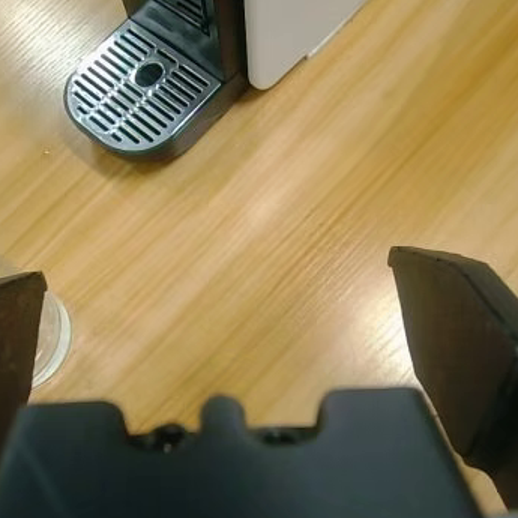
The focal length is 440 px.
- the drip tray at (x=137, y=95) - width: 0.09 metres.
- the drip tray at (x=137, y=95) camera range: 0.27 metres.
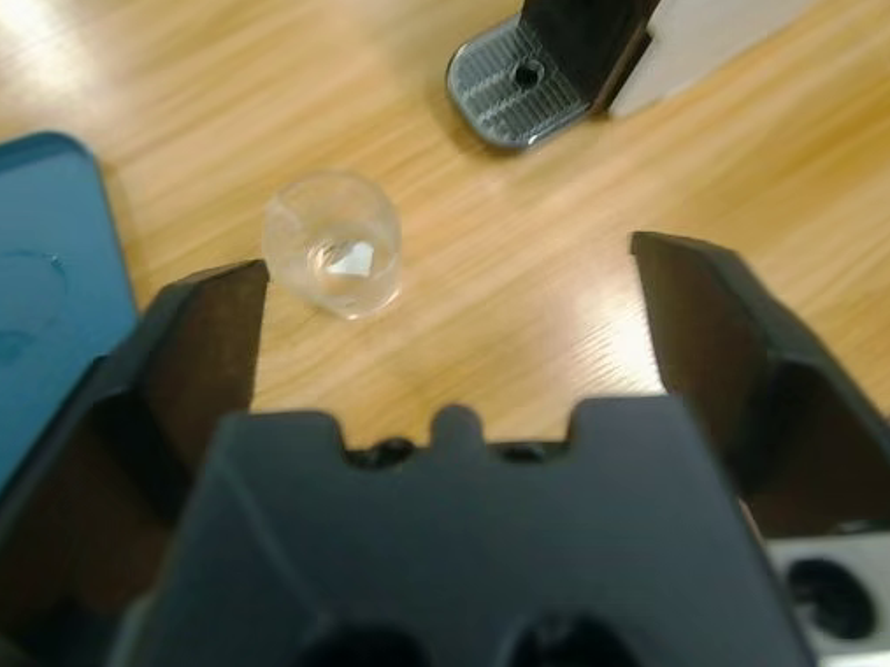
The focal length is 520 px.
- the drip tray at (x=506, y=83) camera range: 0.35 metres.
